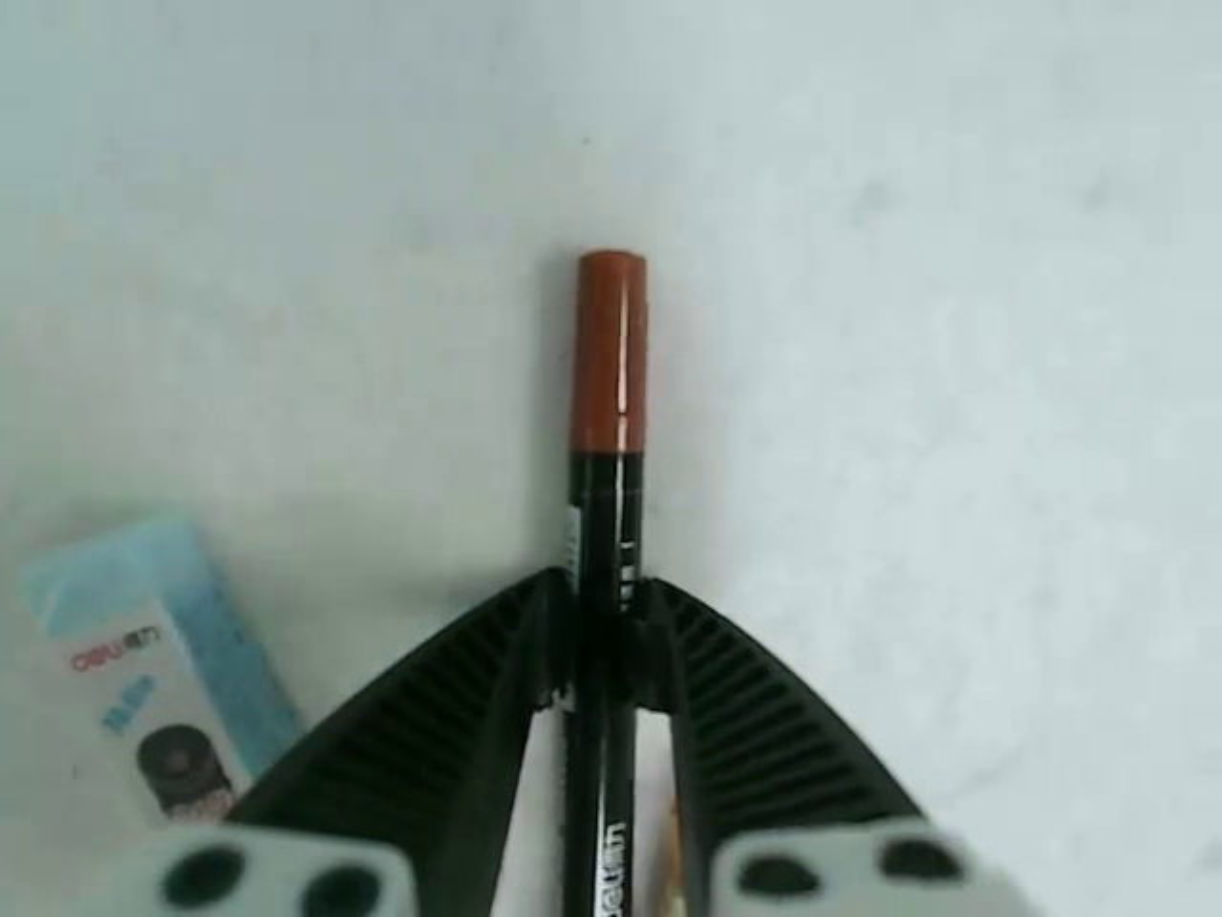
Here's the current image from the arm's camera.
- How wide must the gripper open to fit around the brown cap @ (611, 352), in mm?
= 10
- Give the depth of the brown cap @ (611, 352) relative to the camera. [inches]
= 5
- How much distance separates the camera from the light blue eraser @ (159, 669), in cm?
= 12
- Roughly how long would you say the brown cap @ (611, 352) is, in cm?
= 3
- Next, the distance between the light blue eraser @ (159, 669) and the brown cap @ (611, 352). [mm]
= 75
